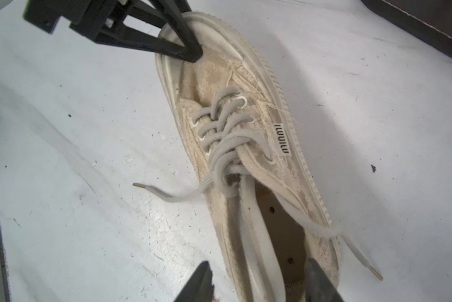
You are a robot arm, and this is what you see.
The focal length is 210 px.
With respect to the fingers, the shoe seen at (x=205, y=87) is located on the left.
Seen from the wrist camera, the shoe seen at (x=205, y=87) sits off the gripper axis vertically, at 50mm up.
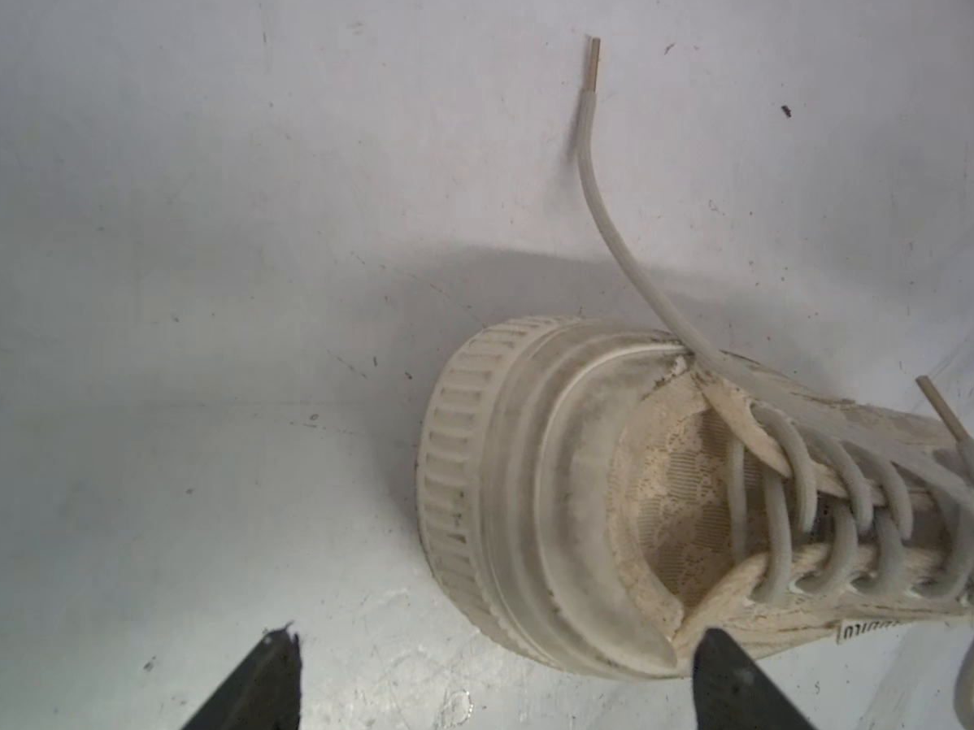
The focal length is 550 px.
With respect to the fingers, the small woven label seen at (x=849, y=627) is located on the right.
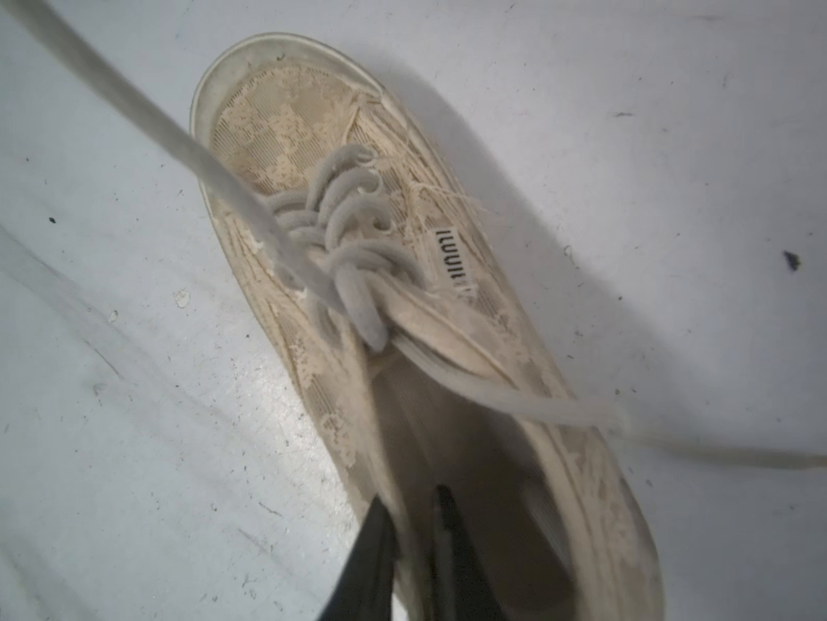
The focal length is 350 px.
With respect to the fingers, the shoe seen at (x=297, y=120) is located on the left.
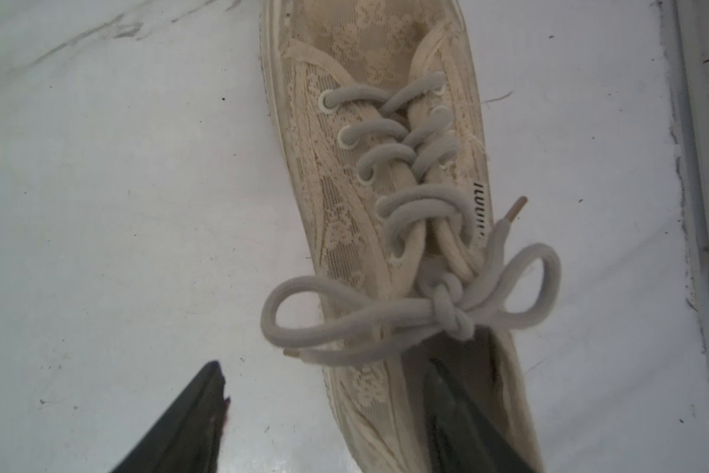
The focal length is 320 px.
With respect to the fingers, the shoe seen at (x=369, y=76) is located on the right.
